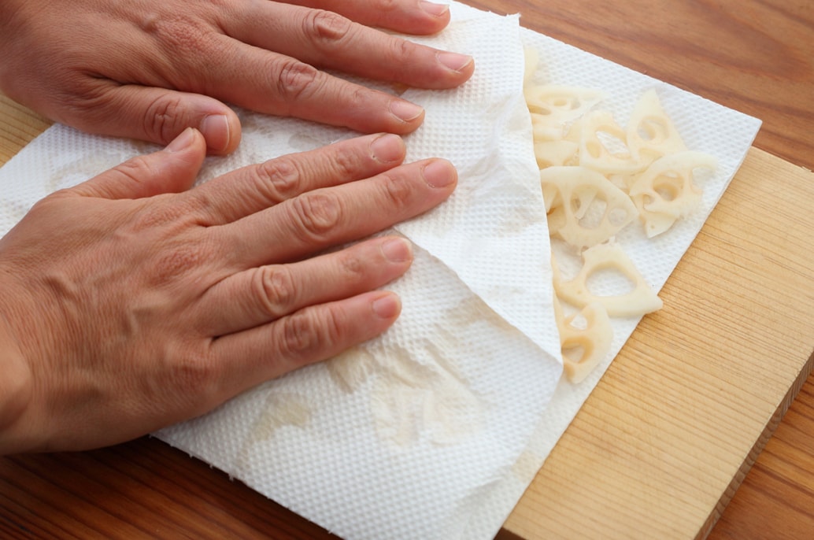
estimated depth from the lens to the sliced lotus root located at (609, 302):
0.426 metres
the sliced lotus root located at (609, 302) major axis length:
0.038 metres
